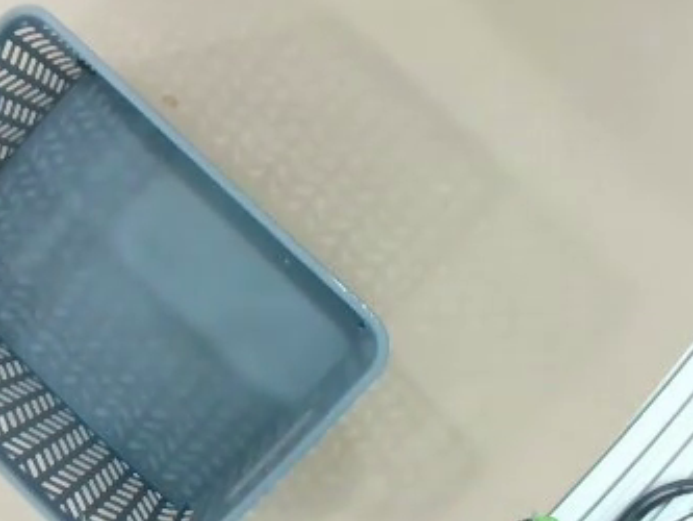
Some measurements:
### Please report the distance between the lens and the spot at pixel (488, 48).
About 52.3 cm

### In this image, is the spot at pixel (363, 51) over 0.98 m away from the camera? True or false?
False

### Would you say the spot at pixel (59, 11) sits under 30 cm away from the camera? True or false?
False

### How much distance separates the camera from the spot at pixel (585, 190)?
About 52.4 cm

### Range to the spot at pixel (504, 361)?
About 52.7 cm

